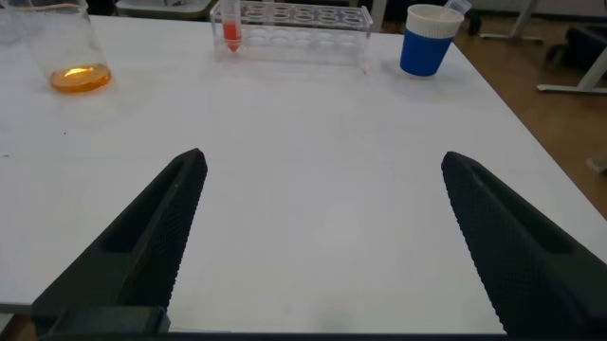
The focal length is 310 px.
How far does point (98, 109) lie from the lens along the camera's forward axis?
0.388 m

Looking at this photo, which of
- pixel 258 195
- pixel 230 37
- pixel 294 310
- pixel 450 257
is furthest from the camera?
pixel 230 37

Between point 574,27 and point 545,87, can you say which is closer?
point 545,87

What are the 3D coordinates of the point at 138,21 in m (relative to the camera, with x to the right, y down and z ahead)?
(-0.324, -0.306, 0.610)

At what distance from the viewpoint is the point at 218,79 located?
0.458m

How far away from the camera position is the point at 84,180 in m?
0.301

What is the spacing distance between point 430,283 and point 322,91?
11.68 inches

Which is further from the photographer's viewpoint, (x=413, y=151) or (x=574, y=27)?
(x=574, y=27)

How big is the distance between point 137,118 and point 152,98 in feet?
0.153

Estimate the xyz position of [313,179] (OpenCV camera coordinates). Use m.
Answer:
(0.013, 0.006, 0.318)

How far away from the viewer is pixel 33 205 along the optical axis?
0.908 feet

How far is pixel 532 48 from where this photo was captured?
8.492 feet

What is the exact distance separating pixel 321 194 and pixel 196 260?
0.422 feet

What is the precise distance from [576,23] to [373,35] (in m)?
4.000

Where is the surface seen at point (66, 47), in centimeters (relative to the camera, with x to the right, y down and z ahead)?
(-28.7, -15.4, 37.3)

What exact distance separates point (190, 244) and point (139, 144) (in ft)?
0.504

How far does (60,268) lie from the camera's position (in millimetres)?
235

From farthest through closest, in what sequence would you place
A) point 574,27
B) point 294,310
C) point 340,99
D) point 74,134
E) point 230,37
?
point 574,27 > point 230,37 > point 340,99 > point 74,134 > point 294,310

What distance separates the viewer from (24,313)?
0.220 metres

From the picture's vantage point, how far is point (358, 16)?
1.667 feet

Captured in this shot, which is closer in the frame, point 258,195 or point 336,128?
point 258,195

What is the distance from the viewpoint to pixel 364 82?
469 millimetres

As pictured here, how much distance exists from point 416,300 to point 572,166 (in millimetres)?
1765
